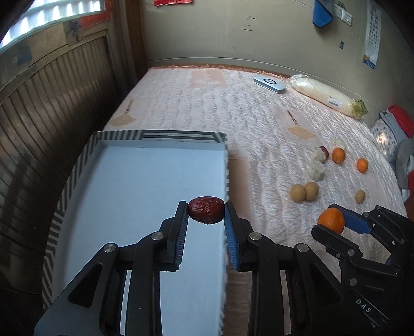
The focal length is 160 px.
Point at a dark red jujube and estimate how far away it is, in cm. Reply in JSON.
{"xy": [205, 209], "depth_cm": 10.9}
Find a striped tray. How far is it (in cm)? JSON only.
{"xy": [77, 165], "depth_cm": 18.4}
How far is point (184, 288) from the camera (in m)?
0.135
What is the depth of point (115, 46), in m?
0.378
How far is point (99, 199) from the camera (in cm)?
19.0
